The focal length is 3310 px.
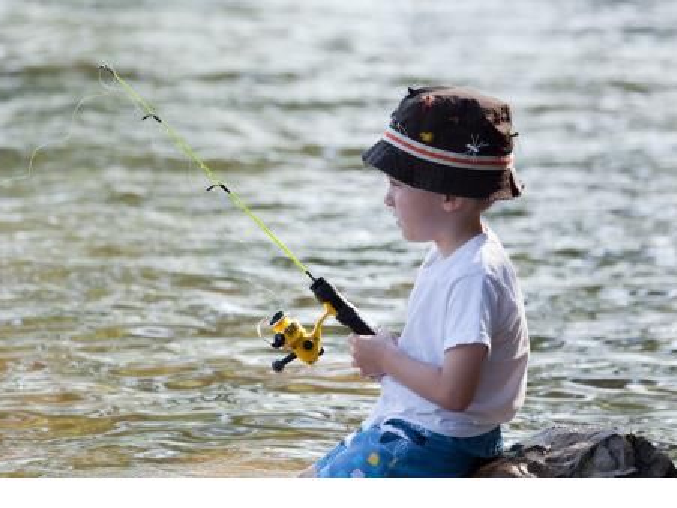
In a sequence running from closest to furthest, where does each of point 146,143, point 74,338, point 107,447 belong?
point 107,447 < point 74,338 < point 146,143

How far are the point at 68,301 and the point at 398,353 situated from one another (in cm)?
517

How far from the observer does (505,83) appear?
72.0ft

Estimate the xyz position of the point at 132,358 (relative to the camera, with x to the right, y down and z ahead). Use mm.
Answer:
(-650, 330, 10453)

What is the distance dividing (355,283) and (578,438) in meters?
5.27

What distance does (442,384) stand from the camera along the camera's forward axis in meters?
6.66

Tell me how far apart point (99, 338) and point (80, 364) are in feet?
2.04

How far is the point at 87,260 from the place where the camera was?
1307 centimetres

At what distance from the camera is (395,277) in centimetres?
1292

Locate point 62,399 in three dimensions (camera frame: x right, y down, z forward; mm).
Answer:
(-797, 418, 9544)

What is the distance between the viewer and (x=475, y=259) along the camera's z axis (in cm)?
678

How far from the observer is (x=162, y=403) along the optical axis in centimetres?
952

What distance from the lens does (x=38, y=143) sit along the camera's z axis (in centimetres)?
1788

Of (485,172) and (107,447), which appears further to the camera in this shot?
(107,447)

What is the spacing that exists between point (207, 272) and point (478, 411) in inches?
239

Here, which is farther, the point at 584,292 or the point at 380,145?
the point at 584,292

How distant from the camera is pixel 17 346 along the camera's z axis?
1068cm

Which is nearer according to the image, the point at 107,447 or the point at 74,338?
the point at 107,447

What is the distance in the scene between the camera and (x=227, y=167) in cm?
1704

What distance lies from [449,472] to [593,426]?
1.57 metres

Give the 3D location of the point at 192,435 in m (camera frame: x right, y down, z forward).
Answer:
(-0.39, 0.49, 8.96)

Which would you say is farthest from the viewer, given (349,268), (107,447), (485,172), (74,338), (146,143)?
(146,143)

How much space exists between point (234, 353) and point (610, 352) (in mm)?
1215
